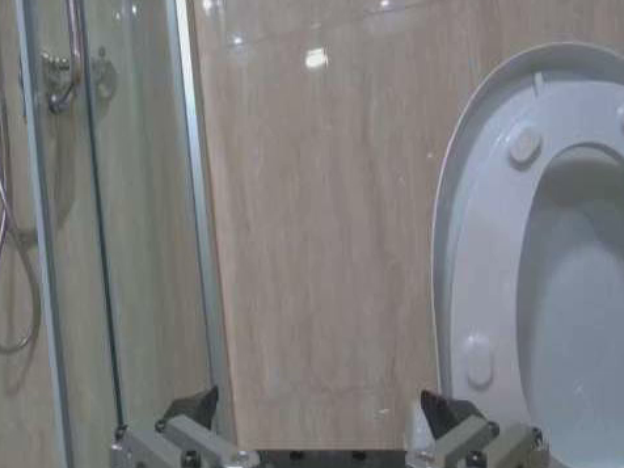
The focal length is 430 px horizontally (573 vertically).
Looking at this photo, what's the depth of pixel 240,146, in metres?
~0.914 metres

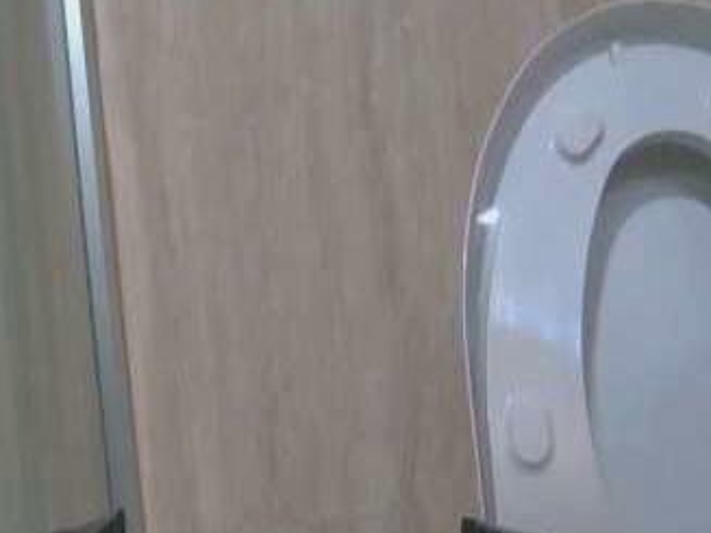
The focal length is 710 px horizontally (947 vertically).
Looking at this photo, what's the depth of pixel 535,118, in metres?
~0.676 metres

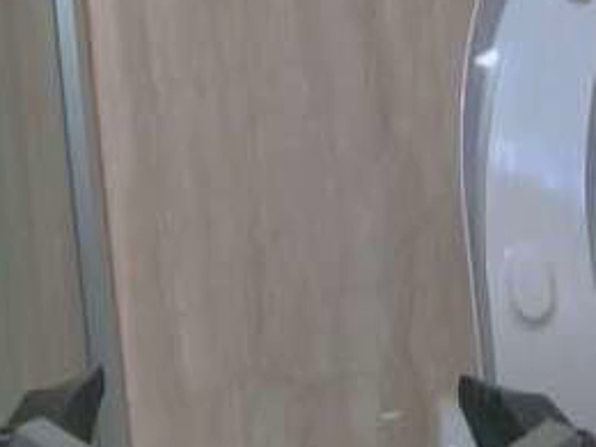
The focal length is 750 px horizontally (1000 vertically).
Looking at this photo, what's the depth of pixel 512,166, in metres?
~0.591 metres

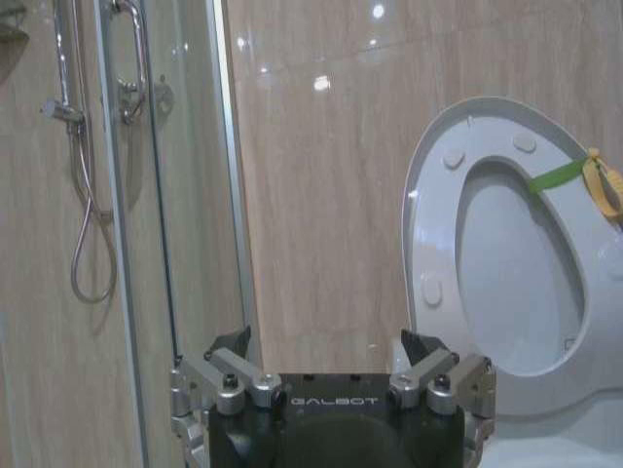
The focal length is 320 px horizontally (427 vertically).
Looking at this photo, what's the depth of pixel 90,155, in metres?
~0.937 metres

